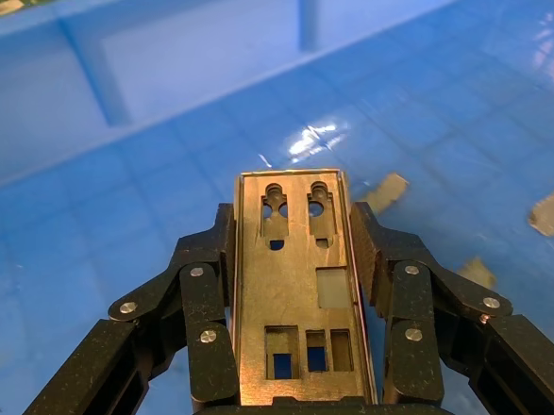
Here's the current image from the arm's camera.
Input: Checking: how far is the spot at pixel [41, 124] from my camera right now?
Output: roughly 198 millimetres
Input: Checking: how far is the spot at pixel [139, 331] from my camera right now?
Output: roughly 100 millimetres
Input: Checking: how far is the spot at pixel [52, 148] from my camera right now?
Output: roughly 209 millimetres
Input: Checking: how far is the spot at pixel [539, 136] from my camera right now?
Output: roughly 211 millimetres
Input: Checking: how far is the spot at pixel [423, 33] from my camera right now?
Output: roughly 270 millimetres
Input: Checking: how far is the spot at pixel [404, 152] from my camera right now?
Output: roughly 208 millimetres
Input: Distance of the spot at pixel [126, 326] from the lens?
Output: roughly 97 millimetres
